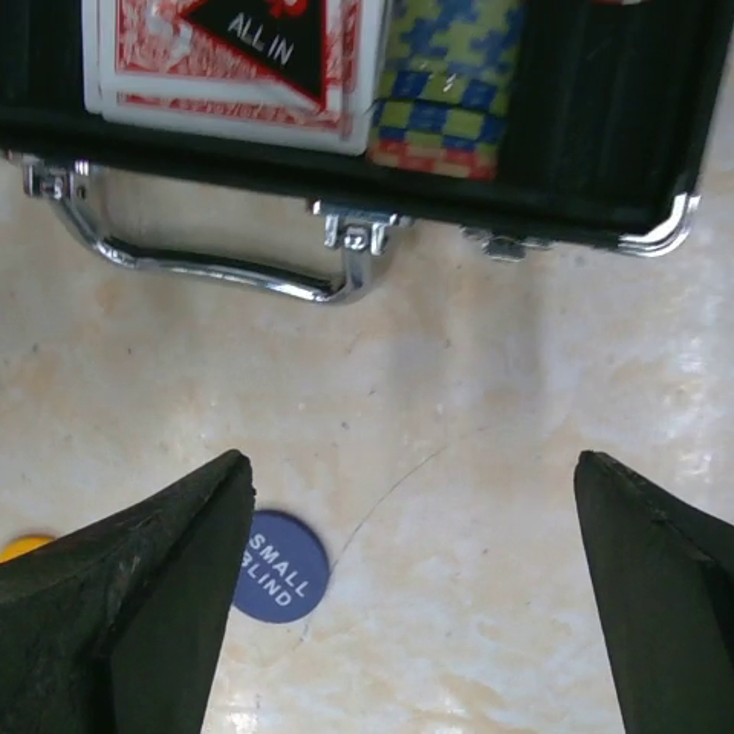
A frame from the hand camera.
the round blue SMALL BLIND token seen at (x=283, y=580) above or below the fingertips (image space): below
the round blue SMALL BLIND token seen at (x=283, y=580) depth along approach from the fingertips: 2.6 centimeters
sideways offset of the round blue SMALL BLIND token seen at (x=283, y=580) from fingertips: left by 5.6 centimeters
